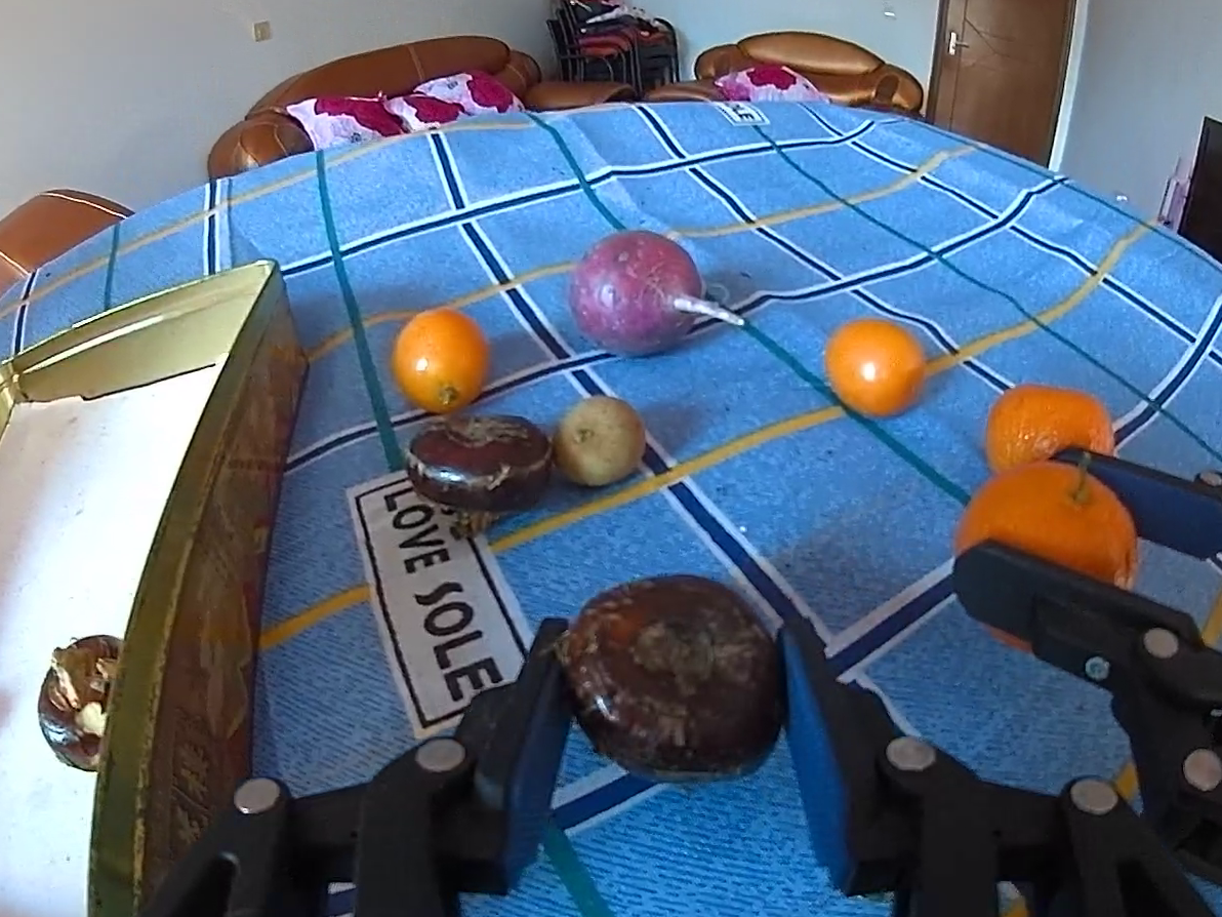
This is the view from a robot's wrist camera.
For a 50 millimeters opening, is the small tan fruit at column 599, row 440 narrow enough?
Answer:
Yes.
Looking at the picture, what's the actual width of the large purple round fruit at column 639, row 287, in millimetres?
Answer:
50 millimeters.
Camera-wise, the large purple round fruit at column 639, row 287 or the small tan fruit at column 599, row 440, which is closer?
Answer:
The small tan fruit.
